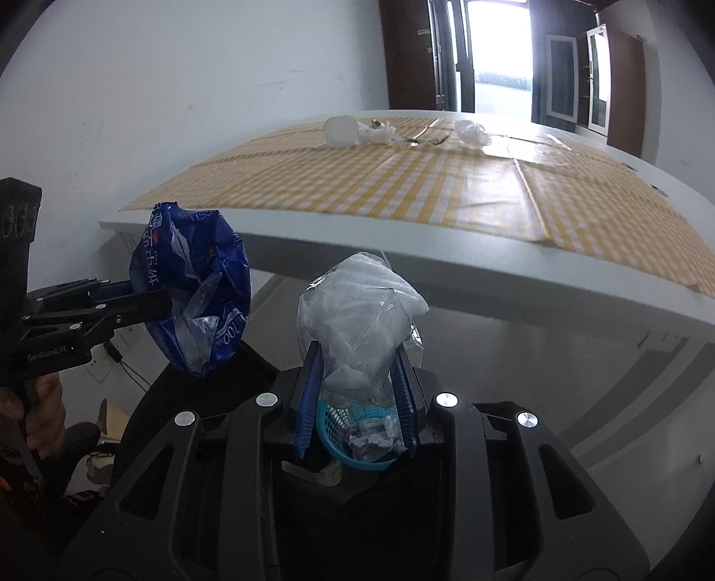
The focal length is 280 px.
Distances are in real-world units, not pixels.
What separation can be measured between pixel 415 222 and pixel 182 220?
0.171m

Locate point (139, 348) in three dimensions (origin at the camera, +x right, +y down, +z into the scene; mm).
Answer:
(-700, 212, 665)

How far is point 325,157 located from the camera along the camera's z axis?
1.366 feet

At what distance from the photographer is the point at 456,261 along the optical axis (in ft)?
0.560

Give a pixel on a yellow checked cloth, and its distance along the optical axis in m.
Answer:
(402, 188), 0.275 m

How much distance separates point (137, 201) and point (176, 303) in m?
0.570

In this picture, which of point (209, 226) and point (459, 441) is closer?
point (459, 441)

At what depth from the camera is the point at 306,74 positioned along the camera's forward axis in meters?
1.124

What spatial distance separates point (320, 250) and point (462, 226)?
11.4 cm

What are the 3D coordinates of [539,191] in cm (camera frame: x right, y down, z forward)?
(21.2, -10.5, 25.5)

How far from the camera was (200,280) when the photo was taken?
0.153 m

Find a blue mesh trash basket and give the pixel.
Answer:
[362,447]

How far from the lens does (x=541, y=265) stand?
15.8 centimetres

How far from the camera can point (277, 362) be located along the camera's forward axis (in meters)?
1.006

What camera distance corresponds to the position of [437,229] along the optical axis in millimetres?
203

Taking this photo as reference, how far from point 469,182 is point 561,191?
0.428ft

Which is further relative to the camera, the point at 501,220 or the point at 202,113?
the point at 202,113

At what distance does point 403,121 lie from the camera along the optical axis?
71.1 cm
